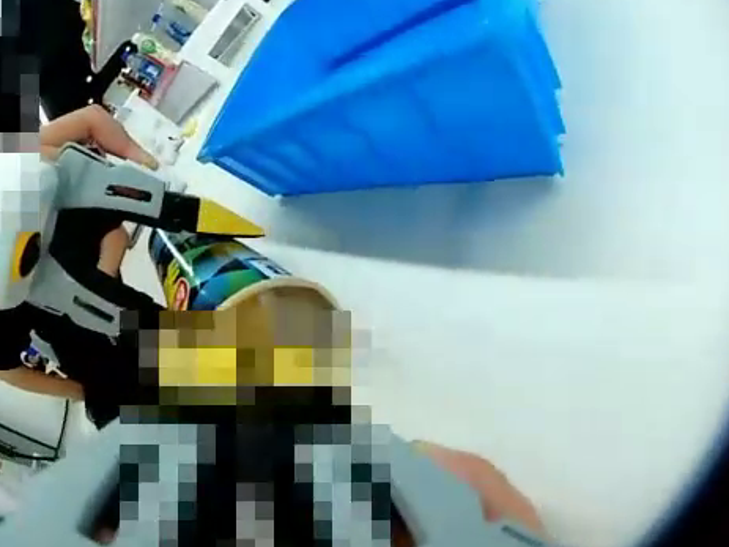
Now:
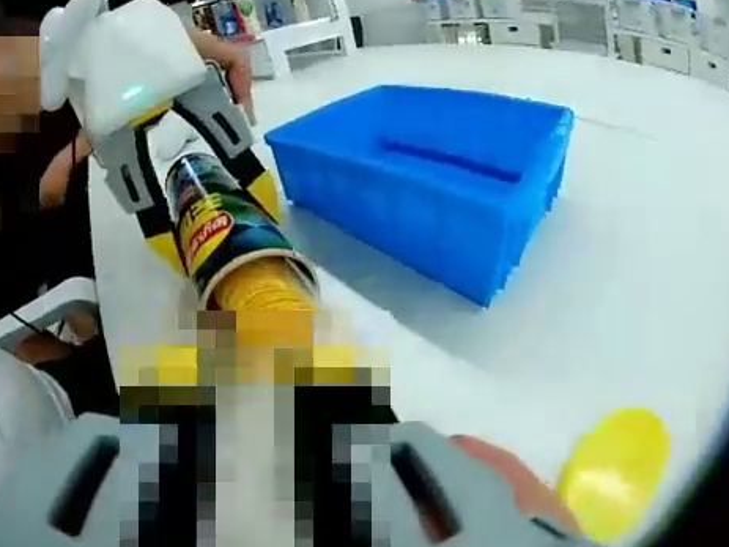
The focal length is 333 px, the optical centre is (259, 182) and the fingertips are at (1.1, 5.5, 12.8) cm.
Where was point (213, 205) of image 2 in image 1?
[173, 278]
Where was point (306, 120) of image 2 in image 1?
[229, 107]
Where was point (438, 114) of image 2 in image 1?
out of view
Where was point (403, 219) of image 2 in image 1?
[396, 135]
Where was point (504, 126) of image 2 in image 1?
out of view
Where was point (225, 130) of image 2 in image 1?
[129, 195]
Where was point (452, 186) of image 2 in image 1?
[420, 52]
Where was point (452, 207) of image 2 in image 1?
[433, 76]
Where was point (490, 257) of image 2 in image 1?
[521, 101]
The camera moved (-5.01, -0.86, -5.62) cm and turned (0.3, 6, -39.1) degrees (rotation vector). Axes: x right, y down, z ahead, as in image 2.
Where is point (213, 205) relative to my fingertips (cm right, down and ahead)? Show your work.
In image 1: (173, 278)
Lens distortion: small
Without the rotation = (173, 278) rotated by (-0.3, -6, 39.1) degrees = (93, 193)
Parallax in x = 93 - 213 = -120 px
Pixels from centre = 93 - 259 = -166 px
Depth = (focal length * move right - pixels from centre * move ahead) / parallax = (333 * (-5.01) - (-166) * (-5.62)) / (-120) = (-1668.33 - 932.92) / (-120) = -2601.25 / (-120) = 21.7 cm
Right of the camera = (x - centre x) * depth / focal length = (213 - 259) * 21.7 / 333 = -3.0 cm
Down from the camera = (y - centre y) * depth / focal length = (205 - 182) * 21.7 / 333 = 1.5 cm
From the fingertips = (right, down, depth) - fingertips = (-3.0, 1.5, 21.7) - (1.1, 5.5, 12.8) = (-4.1, -4.0, 8.9) cm
Is that point where the fingertips would close? no
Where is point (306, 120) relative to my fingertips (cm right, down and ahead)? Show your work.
In image 1: (229, 107)
Lens distortion: small
Without the rotation = (229, 107) rotated by (-0.3, -6, 39.1) degrees = (250, 95)
Parallax in x = 250 - 306 = -56 px
Pixels from centre = 250 - 259 = -9 px
Depth = (focal length * move right - pixels from centre * move ahead) / parallax = (333 * (-5.01) - (-9) * (-5.62)) / (-56) = (-1668.33 - 50.58) / (-56) = -1718.91 / (-56) = 30.7 cm
Right of the camera ≈ 4.4 cm
Down from the camera ≈ -5.9 cm
From the fingertips = (right, down, depth) - fingertips = (4.4, -5.9, 30.7) - (1.1, 5.5, 12.8) = (3.3, -11.4, 17.9) cm
Is that point where the fingertips would close? no
